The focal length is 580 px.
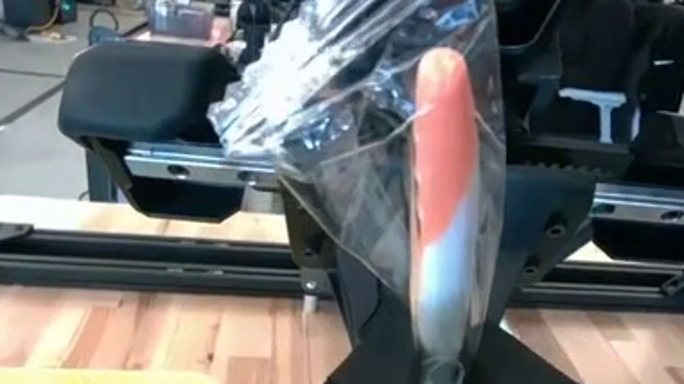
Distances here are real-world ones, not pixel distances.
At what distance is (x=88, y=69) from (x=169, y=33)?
1.840 m

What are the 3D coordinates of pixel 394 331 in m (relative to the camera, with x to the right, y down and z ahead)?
(0.008, 0.022, 0.091)

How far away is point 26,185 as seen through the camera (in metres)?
3.009

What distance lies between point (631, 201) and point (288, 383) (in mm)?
359

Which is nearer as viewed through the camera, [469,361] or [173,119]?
[469,361]

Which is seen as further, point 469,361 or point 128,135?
point 128,135

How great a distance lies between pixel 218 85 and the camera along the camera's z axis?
6.09 inches

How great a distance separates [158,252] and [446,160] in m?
0.556

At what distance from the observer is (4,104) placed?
417.1cm

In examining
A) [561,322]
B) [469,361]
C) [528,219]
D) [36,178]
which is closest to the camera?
[469,361]

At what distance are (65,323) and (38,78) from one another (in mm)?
4717

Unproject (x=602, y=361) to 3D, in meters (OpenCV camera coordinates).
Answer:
(0.244, 0.158, 0.516)

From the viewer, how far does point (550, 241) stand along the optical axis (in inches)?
5.55

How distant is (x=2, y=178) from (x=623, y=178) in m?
3.405

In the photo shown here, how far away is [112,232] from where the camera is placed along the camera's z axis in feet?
2.057

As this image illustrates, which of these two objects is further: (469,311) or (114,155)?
(114,155)

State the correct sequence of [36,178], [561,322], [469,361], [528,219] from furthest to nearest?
[36,178] > [561,322] > [528,219] > [469,361]

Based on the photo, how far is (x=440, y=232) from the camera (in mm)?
86

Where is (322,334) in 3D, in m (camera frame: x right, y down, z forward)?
(-0.017, 0.129, 0.518)

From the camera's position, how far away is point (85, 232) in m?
0.618

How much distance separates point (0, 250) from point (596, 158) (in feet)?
1.909

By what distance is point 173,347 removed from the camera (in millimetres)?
482

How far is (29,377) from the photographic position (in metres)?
0.359
